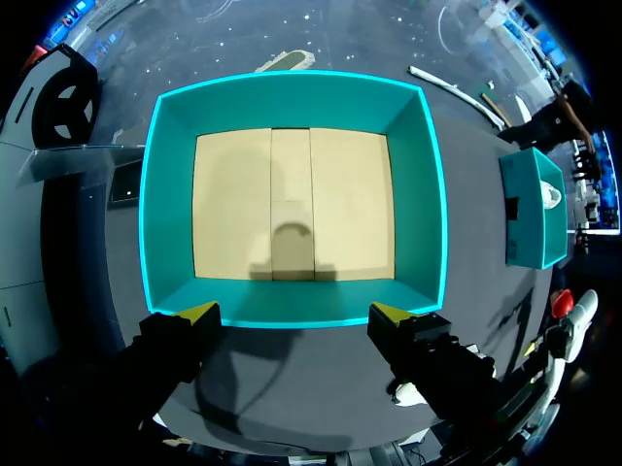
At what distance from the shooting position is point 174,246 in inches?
10.58

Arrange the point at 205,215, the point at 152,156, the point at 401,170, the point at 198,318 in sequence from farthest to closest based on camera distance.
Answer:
the point at 205,215, the point at 401,170, the point at 152,156, the point at 198,318

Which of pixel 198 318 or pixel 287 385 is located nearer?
pixel 198 318

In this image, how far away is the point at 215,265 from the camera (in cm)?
32.8

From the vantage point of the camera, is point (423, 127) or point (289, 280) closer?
point (423, 127)

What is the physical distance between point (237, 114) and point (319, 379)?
51.2cm

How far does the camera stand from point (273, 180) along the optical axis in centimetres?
32.9

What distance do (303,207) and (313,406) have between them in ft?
1.45

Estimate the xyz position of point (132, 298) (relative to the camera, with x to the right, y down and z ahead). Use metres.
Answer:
(-0.388, 0.154, 0.332)

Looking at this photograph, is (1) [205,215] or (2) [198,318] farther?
(1) [205,215]

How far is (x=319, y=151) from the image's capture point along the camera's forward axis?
0.33m

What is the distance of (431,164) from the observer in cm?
21.2

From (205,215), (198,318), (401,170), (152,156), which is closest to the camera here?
(198,318)

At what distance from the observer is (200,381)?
0.34 m

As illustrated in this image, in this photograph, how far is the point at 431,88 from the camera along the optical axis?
344 millimetres

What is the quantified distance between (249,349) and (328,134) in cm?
42.2

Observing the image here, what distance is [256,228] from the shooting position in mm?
328

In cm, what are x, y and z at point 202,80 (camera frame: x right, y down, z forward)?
(-22.6, -34.3, 33.1)

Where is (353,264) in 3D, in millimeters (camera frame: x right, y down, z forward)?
(85, 56, 335)

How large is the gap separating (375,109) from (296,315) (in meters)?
0.31

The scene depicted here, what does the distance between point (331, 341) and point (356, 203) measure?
255 mm

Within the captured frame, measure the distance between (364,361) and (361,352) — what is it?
0.091 ft

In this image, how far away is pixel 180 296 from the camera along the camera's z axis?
0.24m
